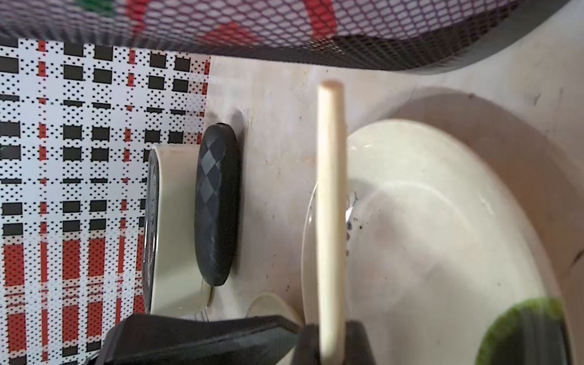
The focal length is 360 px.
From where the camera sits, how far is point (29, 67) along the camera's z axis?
1.631ft

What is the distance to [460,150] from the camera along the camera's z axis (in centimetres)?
12.2

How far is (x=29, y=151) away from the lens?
0.539m

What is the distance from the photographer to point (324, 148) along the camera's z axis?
6.7 centimetres

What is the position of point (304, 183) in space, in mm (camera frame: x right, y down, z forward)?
(11, 0, 264)

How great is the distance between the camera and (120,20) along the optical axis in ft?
0.313

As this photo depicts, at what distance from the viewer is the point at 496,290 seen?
0.123 meters

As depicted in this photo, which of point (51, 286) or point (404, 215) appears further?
point (51, 286)

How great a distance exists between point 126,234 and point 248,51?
0.595m

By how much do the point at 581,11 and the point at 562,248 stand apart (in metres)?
0.068

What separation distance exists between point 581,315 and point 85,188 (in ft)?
2.057

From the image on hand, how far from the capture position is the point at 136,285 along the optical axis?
0.696m

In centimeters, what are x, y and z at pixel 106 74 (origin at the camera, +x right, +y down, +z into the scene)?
(-25.9, -14.5, 53.2)

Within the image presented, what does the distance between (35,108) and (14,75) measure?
0.145ft

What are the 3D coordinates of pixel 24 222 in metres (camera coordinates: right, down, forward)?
(-0.384, 0.051, 0.577)

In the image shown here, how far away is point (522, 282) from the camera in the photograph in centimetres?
11.1

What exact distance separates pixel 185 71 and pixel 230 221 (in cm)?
28.3

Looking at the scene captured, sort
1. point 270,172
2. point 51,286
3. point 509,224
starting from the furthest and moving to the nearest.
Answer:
point 51,286
point 270,172
point 509,224

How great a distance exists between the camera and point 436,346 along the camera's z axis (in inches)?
5.96

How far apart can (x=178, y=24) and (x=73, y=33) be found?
2.8 cm

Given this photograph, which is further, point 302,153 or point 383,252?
point 302,153

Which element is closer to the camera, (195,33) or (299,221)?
(195,33)

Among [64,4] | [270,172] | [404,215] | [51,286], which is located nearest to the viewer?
[64,4]
